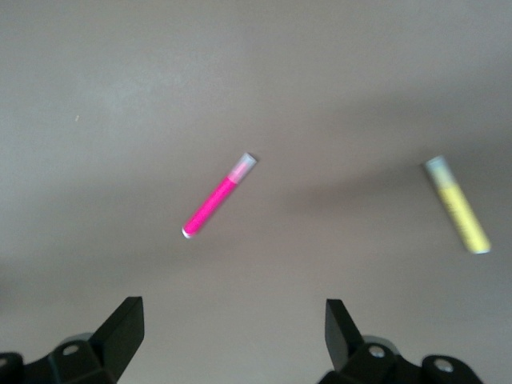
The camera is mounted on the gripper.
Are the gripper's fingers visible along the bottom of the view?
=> Yes, on both sides
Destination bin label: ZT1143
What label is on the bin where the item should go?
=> ZT1143
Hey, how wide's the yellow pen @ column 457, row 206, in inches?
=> 1.0 inches
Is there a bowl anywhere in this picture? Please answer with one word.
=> No
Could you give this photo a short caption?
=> Two brightly coloured pen-like sticks lie on a plain grey surface in front of a black gripper.
